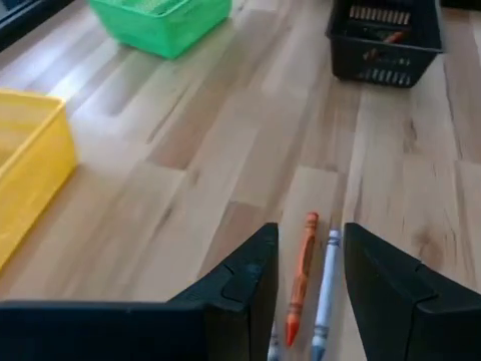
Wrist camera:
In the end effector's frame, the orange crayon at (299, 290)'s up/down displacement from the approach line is eight centimetres down.
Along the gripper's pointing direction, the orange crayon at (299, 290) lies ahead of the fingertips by eight centimetres.
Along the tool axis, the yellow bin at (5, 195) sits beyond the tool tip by nine centimetres.
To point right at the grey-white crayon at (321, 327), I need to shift one centimetre right and nine centimetres down.
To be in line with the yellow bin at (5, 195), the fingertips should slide eighteen centimetres left.
